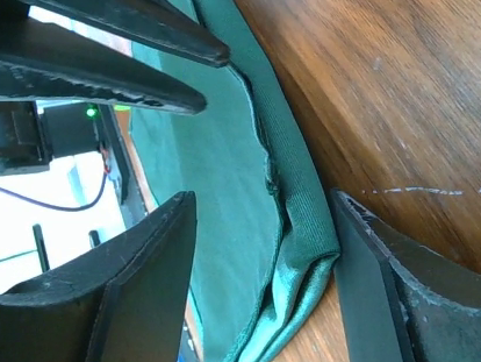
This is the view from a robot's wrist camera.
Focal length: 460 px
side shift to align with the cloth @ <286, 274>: right 0.8 cm
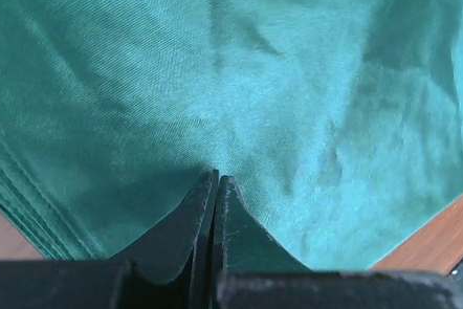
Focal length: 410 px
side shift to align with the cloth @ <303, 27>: right 3.2 cm
